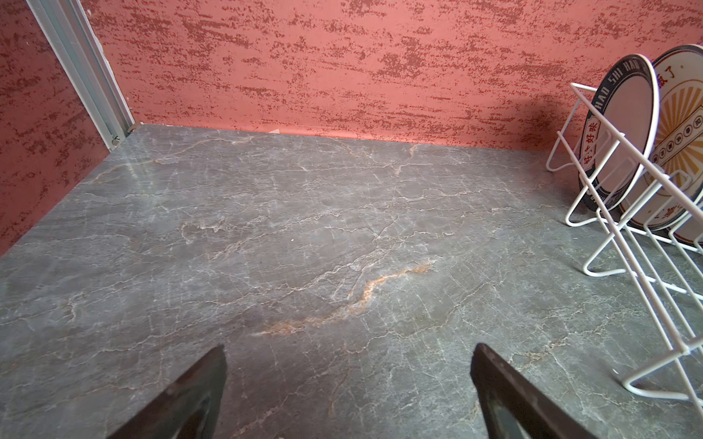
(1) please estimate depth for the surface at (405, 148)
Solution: 42.0cm.
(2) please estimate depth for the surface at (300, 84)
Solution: 38.5cm.
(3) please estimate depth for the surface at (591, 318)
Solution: 23.3cm.
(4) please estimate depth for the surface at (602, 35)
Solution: 38.3cm.
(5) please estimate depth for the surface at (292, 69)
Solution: 37.0cm.
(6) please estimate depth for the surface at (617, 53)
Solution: 40.3cm.
